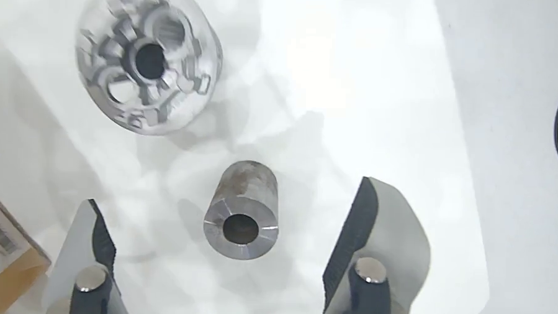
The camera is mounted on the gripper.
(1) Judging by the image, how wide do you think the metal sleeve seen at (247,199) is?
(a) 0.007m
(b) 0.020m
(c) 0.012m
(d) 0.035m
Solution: (d) 0.035m
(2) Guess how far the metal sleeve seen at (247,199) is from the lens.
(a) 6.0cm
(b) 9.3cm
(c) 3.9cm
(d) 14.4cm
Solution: (d) 14.4cm
